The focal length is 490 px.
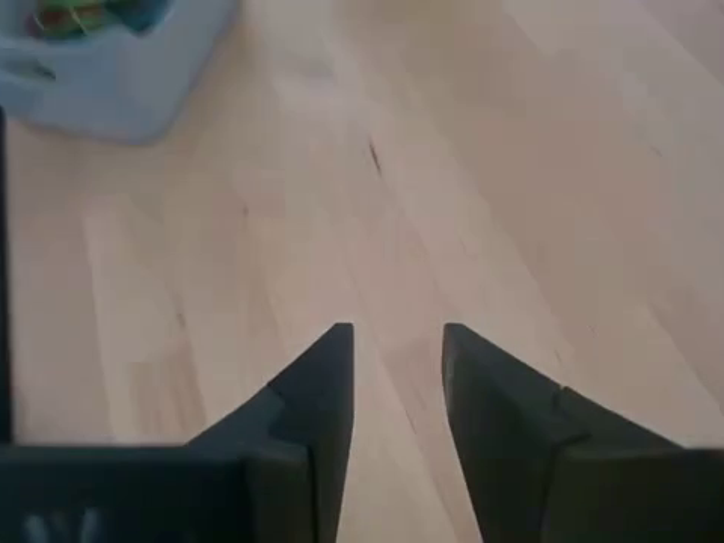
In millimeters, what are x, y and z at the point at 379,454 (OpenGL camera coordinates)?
(8, -86, -230)

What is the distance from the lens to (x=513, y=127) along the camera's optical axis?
31.7 centimetres

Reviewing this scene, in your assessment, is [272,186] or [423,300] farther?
[272,186]

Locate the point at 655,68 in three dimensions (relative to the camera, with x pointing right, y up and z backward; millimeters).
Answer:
(201, 139, -335)

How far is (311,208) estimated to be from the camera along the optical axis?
295 mm

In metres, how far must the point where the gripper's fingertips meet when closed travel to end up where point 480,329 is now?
0.156

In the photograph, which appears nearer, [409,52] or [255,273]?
[255,273]

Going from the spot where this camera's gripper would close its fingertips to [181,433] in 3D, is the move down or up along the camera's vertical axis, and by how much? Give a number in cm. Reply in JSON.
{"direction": "down", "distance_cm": 6.1}

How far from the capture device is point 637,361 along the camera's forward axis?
9.61 inches

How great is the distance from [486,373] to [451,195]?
0.741ft

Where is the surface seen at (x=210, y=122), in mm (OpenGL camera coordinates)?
(-103, 101, -332)

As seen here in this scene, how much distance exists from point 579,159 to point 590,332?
0.375ft

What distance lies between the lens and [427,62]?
34.8cm

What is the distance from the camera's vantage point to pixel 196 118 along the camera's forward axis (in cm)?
33.4

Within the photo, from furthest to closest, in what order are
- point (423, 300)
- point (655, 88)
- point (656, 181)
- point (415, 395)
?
1. point (655, 88)
2. point (656, 181)
3. point (423, 300)
4. point (415, 395)

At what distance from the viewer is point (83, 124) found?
0.318 metres

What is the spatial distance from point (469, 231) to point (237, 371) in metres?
0.150

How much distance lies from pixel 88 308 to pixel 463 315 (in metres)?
0.208

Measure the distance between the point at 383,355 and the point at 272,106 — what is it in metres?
0.192

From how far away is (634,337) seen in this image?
250 millimetres

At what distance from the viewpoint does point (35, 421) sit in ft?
0.801

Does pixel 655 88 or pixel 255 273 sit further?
pixel 655 88

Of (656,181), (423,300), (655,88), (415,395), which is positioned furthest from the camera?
(655,88)

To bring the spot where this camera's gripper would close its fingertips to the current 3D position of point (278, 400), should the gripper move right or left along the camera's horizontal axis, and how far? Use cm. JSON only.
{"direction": "left", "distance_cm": 2.1}

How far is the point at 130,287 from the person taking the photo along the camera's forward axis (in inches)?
10.89

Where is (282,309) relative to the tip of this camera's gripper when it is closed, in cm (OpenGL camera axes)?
(-5.2, -0.2, -15.6)

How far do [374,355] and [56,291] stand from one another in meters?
0.186
